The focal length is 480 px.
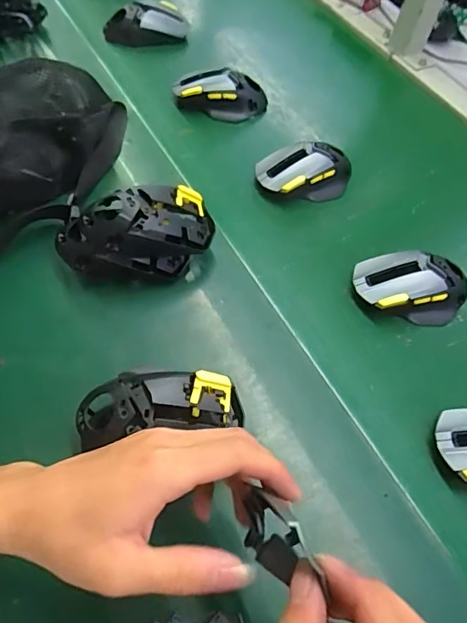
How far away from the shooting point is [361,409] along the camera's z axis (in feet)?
1.363

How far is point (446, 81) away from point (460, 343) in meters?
0.438

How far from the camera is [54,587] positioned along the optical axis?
31.8 centimetres

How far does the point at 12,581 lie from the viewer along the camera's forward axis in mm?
319

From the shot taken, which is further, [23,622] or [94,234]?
[94,234]

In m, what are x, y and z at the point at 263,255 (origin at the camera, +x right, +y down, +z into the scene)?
(0.031, -0.059, 0.497)

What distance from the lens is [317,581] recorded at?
21.5 centimetres

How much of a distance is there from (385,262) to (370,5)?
1.813 feet

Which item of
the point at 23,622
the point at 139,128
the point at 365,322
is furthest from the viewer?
the point at 139,128

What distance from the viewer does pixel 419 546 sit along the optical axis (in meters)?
0.345

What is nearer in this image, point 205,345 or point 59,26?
point 205,345

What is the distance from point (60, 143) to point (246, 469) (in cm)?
39.6

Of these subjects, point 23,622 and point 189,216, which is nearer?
point 23,622

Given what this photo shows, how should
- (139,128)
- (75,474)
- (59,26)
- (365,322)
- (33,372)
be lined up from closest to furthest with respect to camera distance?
1. (75,474)
2. (33,372)
3. (365,322)
4. (139,128)
5. (59,26)

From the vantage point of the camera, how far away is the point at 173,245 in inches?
16.86

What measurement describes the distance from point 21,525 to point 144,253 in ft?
0.825

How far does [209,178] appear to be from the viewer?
0.556m

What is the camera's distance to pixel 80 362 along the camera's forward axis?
0.411 meters

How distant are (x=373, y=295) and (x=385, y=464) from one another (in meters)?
0.152

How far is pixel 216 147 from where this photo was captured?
0.582 metres

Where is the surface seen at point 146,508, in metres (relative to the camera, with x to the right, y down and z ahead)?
(-0.042, 0.096, 0.232)

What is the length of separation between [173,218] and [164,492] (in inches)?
10.18

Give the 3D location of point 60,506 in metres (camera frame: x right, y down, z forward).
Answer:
(-0.084, 0.095, 0.233)
